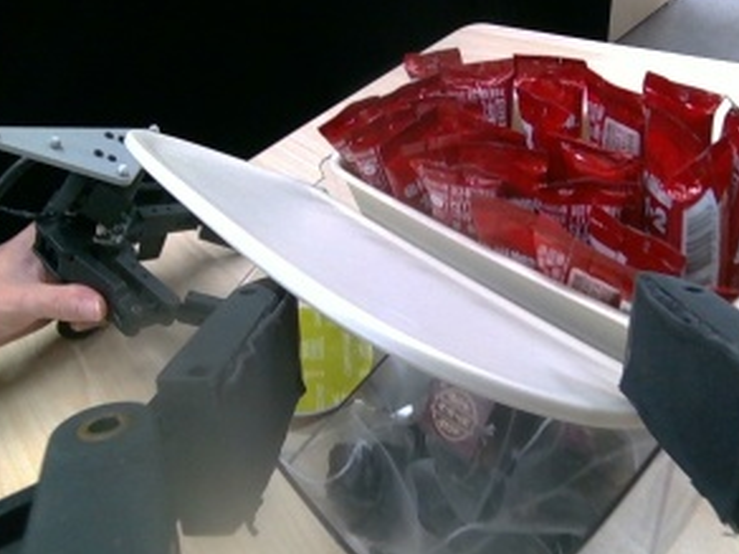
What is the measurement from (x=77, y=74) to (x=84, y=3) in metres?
0.10

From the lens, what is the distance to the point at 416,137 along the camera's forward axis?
0.604 ft

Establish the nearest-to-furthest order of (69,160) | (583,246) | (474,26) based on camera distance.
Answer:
(583,246) → (69,160) → (474,26)

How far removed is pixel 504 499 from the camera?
145mm

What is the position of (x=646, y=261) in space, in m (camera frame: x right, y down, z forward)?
(0.069, -0.004, 0.132)

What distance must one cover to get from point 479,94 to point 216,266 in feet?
0.96

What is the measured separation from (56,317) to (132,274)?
50 millimetres

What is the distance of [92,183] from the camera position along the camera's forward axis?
33.0 centimetres

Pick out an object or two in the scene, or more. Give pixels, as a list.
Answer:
- tilted thin white lid (388,287)

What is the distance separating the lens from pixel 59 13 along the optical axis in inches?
32.47

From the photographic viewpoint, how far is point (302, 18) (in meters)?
0.98

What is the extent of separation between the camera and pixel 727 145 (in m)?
0.13

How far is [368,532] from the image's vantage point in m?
0.16

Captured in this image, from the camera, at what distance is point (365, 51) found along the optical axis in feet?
3.55

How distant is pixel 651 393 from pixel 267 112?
1.02 metres

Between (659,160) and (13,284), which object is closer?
(659,160)

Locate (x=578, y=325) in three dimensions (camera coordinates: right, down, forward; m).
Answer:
(0.055, 0.013, 0.142)

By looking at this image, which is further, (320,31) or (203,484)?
(320,31)
